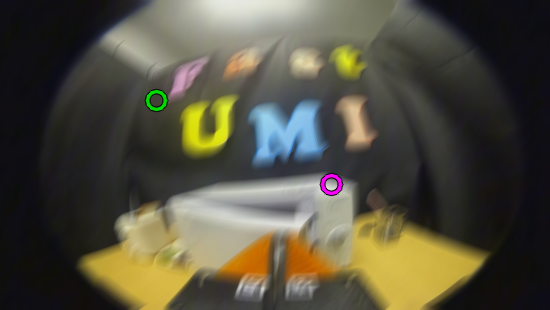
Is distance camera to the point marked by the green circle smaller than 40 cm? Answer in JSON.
{"answer": false}
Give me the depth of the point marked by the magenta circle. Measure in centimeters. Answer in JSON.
{"answer_cm": 35.8}
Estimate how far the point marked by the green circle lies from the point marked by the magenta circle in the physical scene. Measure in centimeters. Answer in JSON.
{"answer_cm": 120.4}
